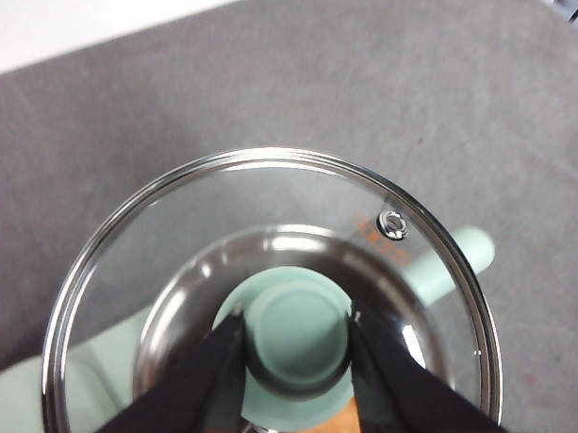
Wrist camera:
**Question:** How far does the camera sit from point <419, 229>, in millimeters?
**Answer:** Roughly 174mm.

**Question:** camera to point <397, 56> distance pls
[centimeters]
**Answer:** 53.6cm or so.

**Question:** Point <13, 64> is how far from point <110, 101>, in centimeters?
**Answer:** roughly 10.6cm

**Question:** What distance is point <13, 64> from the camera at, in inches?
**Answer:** It's 17.4in away.

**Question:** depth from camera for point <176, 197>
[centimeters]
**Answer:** The camera is 17.7cm from point <176, 197>.

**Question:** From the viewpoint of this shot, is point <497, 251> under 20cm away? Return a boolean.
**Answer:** False

